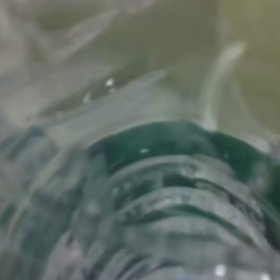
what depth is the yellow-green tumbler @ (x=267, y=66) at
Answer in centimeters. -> 25.8 cm.
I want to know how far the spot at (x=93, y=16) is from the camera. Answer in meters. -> 0.234 m.
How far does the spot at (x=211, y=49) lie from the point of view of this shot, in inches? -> 9.8 in.
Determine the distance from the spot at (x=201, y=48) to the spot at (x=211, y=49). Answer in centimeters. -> 0.6 cm.
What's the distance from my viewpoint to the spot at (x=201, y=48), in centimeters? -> 24.7 cm.
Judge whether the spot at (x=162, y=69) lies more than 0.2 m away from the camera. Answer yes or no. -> Yes.
